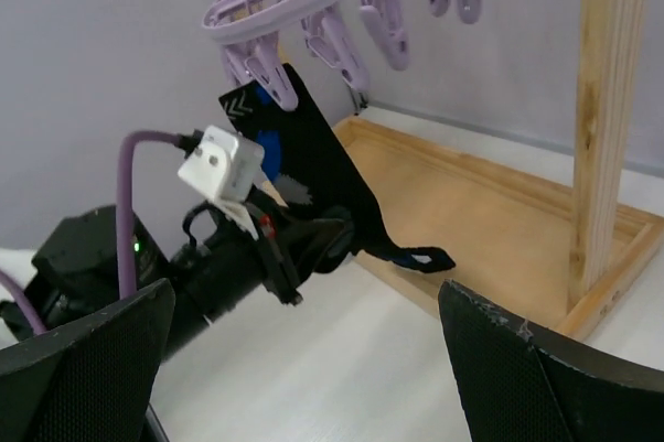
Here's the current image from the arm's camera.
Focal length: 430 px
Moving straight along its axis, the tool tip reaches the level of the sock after 20.3 centimetres.
